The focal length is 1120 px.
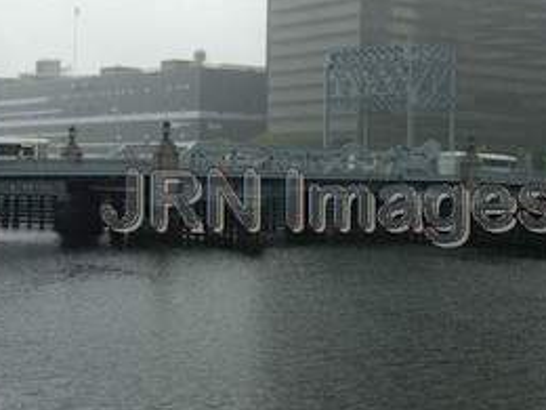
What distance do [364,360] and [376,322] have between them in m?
10.1

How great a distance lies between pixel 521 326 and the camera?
161 feet

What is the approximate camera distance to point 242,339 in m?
44.8

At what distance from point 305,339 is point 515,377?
10.2 meters

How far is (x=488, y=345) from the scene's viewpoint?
43915 millimetres

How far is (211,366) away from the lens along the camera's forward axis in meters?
38.9

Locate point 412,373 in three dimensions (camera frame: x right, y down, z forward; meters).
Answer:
(4.75, 5.72, 37.95)

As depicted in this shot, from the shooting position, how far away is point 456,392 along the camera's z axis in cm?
3480

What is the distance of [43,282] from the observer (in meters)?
65.2

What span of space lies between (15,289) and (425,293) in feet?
73.7

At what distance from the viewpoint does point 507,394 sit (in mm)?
34530

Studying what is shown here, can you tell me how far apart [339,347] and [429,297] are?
18.3m

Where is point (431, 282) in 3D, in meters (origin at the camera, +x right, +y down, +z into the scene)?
(9.65, 4.74, 67.79)

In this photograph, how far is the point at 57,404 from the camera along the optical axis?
32546mm

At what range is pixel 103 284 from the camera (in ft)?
214

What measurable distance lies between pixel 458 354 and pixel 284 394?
1023cm

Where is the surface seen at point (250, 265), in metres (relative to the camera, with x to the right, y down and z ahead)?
(-1.53, 4.31, 79.39)
